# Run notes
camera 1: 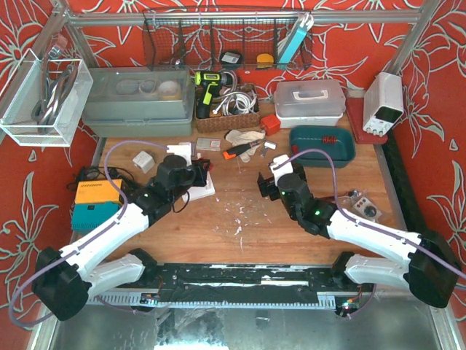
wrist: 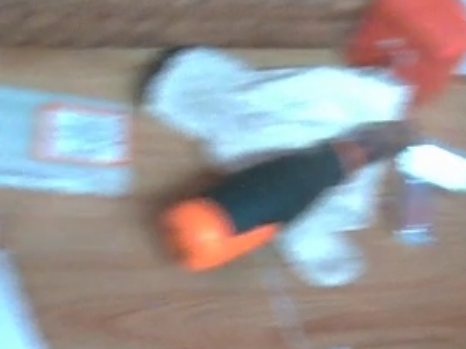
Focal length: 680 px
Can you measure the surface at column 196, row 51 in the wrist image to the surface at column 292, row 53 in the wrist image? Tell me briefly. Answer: Around 0.07 m, point to point.
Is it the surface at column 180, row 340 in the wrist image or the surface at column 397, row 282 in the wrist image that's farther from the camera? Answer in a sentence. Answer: It would be the surface at column 397, row 282 in the wrist image.
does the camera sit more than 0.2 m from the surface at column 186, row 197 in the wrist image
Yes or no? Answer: Yes.
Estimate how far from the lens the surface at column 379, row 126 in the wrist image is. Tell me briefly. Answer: Depth: 0.41 m.
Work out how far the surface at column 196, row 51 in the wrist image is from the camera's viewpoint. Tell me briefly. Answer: 0.42 m or so.
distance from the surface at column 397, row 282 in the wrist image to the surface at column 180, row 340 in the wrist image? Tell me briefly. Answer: Approximately 0.13 m.
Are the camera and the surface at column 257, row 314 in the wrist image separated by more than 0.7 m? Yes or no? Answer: No.
